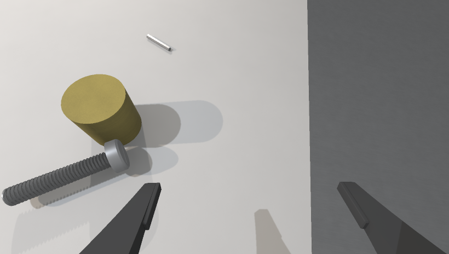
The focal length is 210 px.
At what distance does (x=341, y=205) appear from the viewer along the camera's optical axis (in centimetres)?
104.0

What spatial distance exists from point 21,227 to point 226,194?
6.91 inches

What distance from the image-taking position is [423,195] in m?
1.104

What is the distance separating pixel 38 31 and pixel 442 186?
1740 mm

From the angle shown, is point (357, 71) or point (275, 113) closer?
point (275, 113)

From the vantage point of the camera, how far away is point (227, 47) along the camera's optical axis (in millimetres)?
289

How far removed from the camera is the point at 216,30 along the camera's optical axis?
302 millimetres

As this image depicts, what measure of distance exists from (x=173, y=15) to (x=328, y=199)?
3.593 feet

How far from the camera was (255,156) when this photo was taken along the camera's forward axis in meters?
0.219

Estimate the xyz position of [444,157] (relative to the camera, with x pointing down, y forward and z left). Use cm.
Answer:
(17.9, 122.3, -129.8)

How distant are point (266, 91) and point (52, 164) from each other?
0.792ft

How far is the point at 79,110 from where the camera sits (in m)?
0.167

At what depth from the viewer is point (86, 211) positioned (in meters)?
0.181

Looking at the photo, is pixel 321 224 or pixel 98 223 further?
pixel 321 224

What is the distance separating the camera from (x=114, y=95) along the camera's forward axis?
6.93 inches

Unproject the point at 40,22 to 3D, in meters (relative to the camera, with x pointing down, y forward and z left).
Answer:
(-0.143, 0.277, 0.251)

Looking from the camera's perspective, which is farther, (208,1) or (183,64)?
(208,1)

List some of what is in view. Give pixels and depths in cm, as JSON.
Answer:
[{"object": "bolt", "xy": [69, 174], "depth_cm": 17.4}, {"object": "cylinder", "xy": [102, 108], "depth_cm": 16.9}]
